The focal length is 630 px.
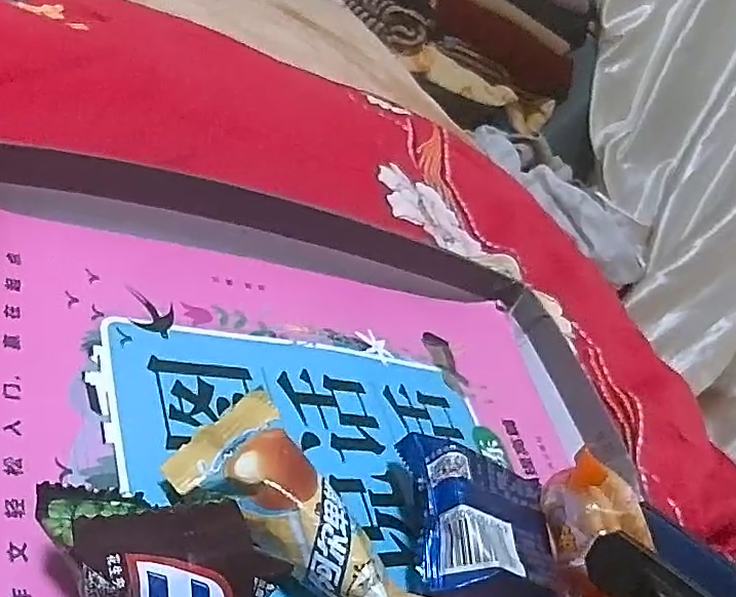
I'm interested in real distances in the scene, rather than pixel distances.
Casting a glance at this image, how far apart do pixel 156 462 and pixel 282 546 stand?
0.150 feet

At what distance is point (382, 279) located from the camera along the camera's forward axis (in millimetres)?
316

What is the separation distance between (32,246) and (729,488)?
46.0 cm

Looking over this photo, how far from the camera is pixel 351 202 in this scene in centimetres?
39.3

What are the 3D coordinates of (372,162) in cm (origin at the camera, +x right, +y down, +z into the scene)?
(0.7, -10.2, 47.2)

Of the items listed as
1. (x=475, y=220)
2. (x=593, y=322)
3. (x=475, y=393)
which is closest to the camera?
(x=475, y=393)

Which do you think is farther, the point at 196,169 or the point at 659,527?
the point at 196,169

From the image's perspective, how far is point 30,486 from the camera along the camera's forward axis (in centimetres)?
14.1

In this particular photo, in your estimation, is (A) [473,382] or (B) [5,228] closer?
(B) [5,228]

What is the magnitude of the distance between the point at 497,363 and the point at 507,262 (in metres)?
0.149

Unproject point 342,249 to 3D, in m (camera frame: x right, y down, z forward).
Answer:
(-0.011, -0.023, 0.301)

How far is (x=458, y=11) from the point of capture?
164.5cm

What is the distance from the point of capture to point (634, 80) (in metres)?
1.721

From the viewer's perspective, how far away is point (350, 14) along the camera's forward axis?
3.635 ft

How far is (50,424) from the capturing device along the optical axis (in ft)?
0.522

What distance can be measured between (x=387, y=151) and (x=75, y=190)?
0.328 metres

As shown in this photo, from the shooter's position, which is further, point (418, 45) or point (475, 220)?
point (418, 45)

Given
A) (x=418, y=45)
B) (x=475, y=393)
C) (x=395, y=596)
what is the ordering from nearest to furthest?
(x=395, y=596) < (x=475, y=393) < (x=418, y=45)

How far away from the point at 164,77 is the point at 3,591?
36.1 cm

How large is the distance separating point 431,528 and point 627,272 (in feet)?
4.765

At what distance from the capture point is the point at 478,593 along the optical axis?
0.182 m

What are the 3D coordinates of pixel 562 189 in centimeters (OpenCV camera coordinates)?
(48.5, -28.6, 151.4)

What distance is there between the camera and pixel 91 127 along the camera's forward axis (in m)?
0.300
